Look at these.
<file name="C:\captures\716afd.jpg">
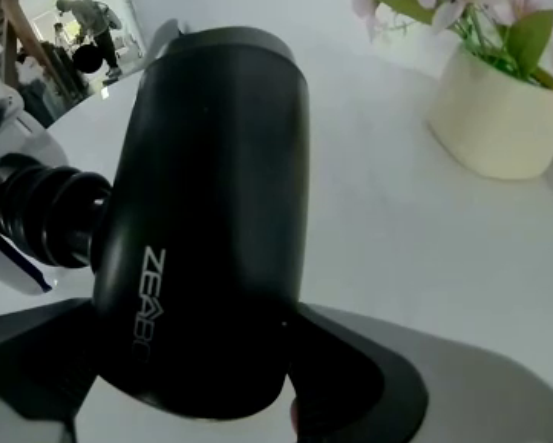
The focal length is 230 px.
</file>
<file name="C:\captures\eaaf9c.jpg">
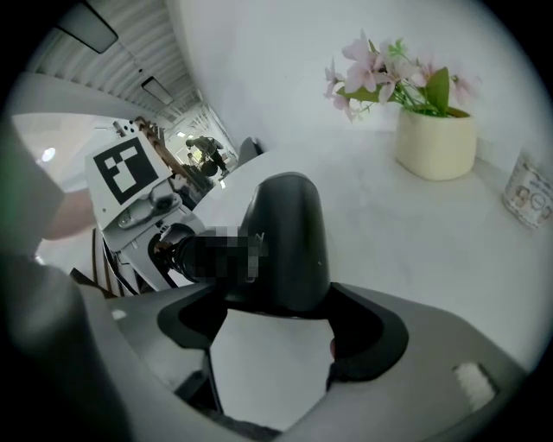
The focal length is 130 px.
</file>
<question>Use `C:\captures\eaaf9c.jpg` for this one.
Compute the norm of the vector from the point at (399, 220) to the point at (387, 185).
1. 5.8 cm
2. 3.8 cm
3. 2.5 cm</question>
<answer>1. 5.8 cm</answer>
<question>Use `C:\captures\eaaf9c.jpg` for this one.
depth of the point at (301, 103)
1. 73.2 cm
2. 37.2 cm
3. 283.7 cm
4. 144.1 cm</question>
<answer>2. 37.2 cm</answer>
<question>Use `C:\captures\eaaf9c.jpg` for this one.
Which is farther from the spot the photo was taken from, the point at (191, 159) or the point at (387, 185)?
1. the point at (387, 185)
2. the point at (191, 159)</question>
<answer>2. the point at (191, 159)</answer>
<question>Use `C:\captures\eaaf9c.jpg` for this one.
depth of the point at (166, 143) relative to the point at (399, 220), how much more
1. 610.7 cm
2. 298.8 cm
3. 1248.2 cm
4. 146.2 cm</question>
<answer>2. 298.8 cm</answer>
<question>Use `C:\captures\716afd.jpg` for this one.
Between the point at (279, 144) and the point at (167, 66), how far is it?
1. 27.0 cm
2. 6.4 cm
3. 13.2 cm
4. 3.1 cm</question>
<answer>2. 6.4 cm</answer>
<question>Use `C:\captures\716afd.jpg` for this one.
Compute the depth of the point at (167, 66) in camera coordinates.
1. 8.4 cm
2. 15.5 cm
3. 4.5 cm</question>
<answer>1. 8.4 cm</answer>
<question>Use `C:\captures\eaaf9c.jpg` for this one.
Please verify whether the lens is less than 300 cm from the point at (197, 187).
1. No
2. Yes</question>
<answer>2. Yes</answer>
